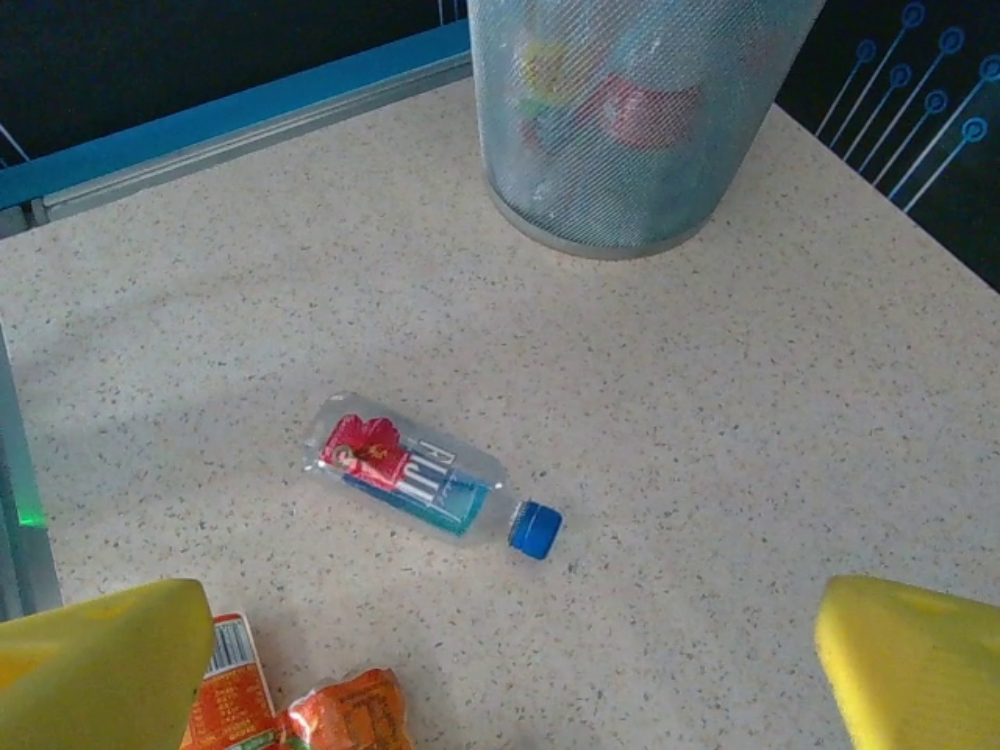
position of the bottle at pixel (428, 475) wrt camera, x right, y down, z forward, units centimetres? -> [-4.2, 5.4, 35.0]
